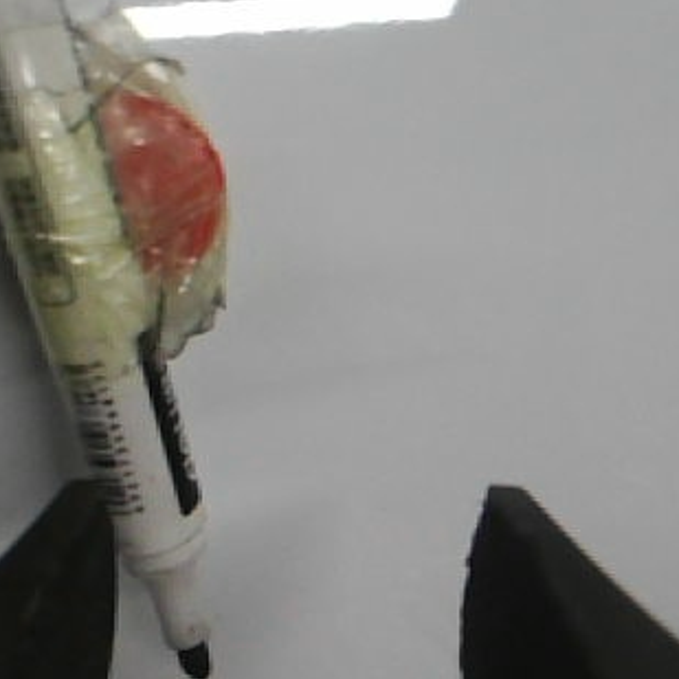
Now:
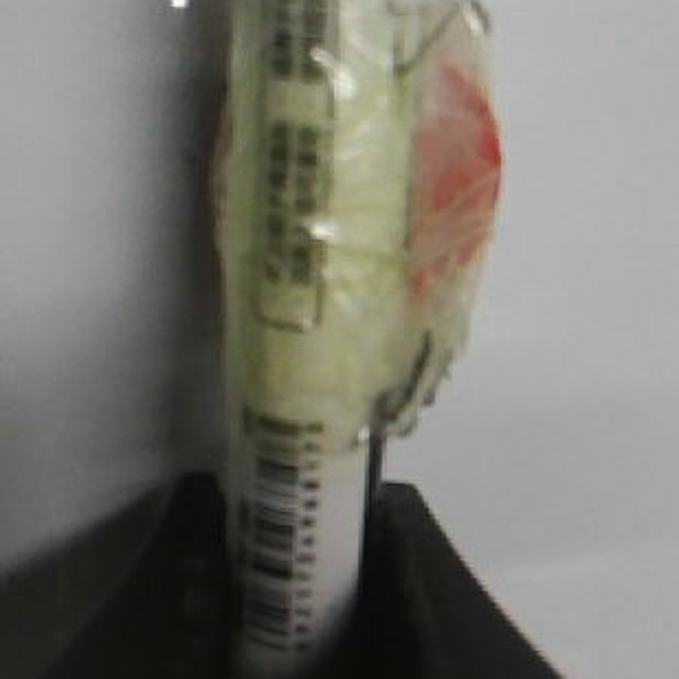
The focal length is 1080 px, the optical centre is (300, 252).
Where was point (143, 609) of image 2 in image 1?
on the gripper
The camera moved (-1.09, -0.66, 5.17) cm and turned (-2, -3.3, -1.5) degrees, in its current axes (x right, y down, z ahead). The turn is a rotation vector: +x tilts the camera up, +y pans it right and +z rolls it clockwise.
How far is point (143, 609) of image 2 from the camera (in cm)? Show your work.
Match in image 1: it moves with the camera, so can't triangulate
Depth ≈ 8.5 cm
